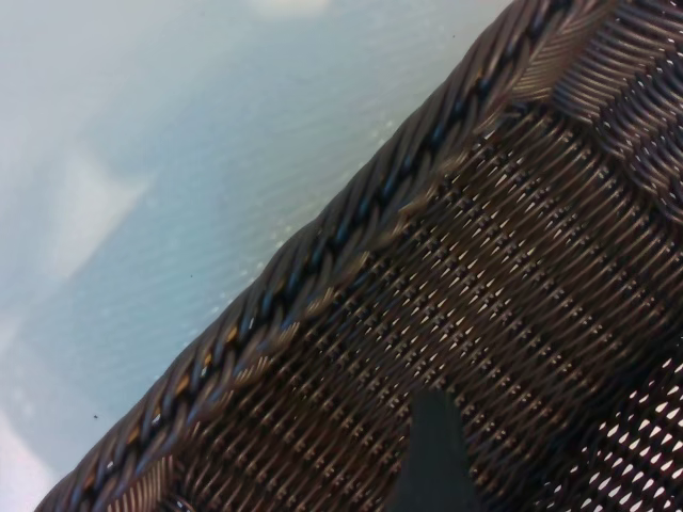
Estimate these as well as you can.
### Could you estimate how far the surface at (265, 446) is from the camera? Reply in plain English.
The estimated depth of the surface at (265, 446) from the camera is 27.3 centimetres.

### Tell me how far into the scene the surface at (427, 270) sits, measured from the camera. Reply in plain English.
In this image, the depth of the surface at (427, 270) is roughly 26.7 centimetres.

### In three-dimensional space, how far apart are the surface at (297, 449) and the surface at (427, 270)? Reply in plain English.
The real-world distance between the surface at (297, 449) and the surface at (427, 270) is approximately 11.0 centimetres.

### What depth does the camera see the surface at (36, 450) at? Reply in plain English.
The estimated depth of the surface at (36, 450) from the camera is 28.2 centimetres.

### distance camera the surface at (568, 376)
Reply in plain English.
The camera's distance to the surface at (568, 376) comes out to 27.7 centimetres.

